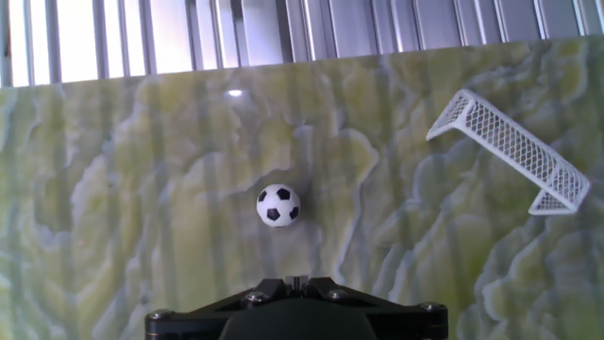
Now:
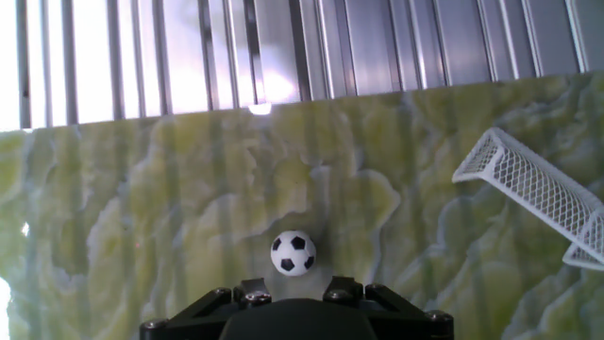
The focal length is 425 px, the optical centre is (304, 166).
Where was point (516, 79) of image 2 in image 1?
[484, 44]
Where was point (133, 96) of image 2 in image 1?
[117, 56]
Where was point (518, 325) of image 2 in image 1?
[489, 273]
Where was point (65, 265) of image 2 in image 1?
[49, 223]
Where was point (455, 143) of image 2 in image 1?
[429, 104]
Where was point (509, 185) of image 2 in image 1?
[480, 134]
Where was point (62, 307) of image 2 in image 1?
[46, 264]
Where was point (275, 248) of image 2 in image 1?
[260, 200]
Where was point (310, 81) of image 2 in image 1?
[292, 44]
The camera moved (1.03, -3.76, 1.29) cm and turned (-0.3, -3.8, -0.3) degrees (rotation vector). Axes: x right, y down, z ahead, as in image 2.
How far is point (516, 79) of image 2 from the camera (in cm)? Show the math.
Same point in image 1: (484, 44)
Lens distortion: small
Corrected for the turn = (484, 44) rotated by (0.3, 3.8, 0.3) degrees = (519, 39)
Parallax in y = 39 - 79 = -40 px
Pixels from centre = 39 - 166 = -127 px
Depth = (focal length * move down - pixels from centre * move ahead) / parallax = (425 * (-3.76) - (-127) * 1.29) / (-40) = (-1598 - (-163.83)) / (-40) = -1434.17 / (-40) = 35.9 cm
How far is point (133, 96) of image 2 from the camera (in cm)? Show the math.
Same point in image 1: (117, 56)
Lens distortion: small
Corrected for the turn = (117, 56) rotated by (0.3, 3.8, 0.3) degrees = (150, 56)
Parallax in y = 56 - 96 = -40 px
Pixels from centre = 56 - 166 = -110 px
Depth = (focal length * move down - pixels from centre * move ahead) / parallax = (425 * (-3.76) - (-110) * 1.29) / (-40) = (-1598 - (-141.9)) / (-40) = -1456.1 / (-40) = 36.4 cm
